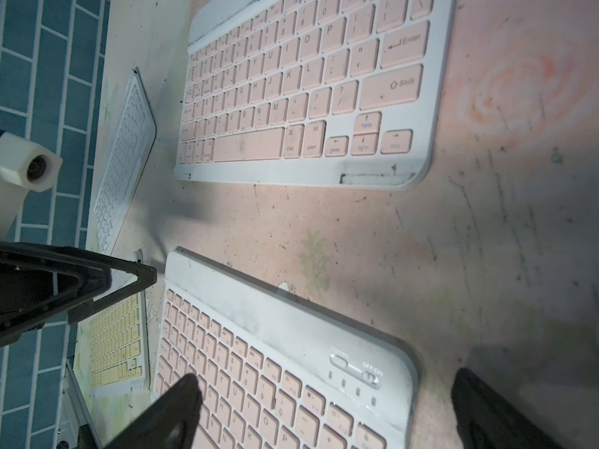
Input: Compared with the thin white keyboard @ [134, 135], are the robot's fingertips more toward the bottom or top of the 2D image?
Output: bottom
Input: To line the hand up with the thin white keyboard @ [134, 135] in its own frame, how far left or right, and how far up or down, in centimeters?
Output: left: 26, up: 4
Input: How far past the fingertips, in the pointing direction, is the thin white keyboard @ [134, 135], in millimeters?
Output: 307
